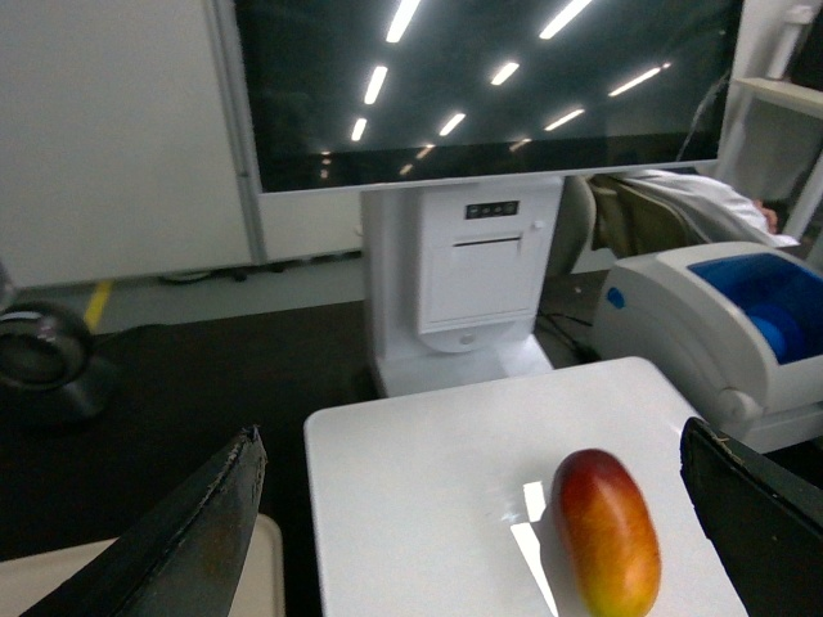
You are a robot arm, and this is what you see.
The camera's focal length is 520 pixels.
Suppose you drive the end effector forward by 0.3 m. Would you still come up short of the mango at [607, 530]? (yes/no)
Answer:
No.
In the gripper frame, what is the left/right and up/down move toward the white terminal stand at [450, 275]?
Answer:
0.017 m to the right, 0.134 m down.
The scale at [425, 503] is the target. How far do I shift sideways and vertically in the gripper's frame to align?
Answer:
0.007 m to the left, 0.254 m down.
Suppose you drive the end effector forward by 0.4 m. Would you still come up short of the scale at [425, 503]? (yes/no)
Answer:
No.
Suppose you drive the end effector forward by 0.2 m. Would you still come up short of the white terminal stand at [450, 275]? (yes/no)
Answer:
Yes.
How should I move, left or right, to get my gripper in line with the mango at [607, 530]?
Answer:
right
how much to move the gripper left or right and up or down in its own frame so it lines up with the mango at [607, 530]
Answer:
0.107 m to the right, 0.208 m down.
